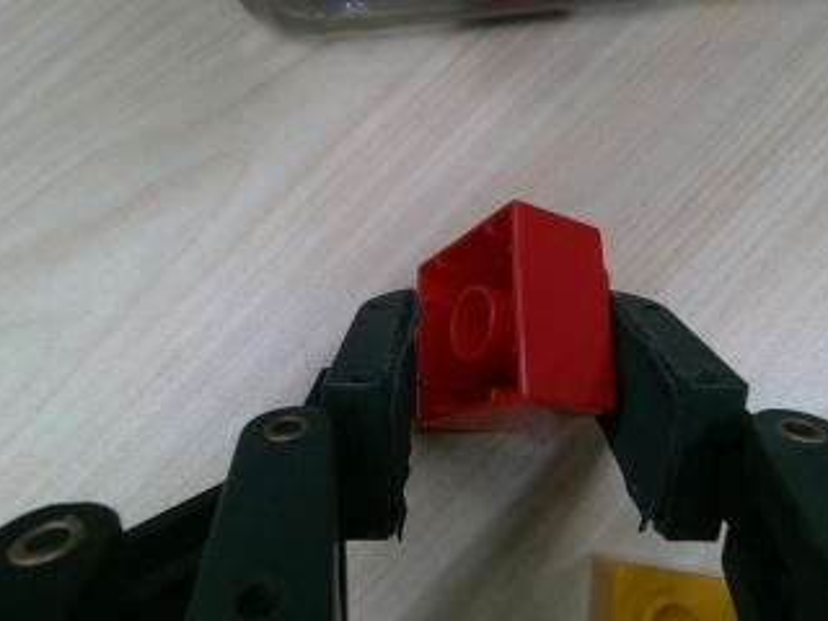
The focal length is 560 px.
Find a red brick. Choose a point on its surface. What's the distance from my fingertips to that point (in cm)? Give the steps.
Where the fingertips would meet: at (508, 348), depth ≈ 11.4 cm
Red brick: at (516, 316), depth ≈ 7.9 cm
Forward = object depth − fingertip depth = 7.9 − 11.4 = -3.5 cm
Right of the fingertips ≈ -0.2 cm
Down from the fingertips ≈ -0.7 cm
Distance = √(forward² + right² + down²) = √((-3.5)² + (-0.2)² + (-0.7)²) = 3.6 cm
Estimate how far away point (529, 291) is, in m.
0.080
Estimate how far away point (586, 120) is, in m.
0.136
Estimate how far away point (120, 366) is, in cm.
12.0
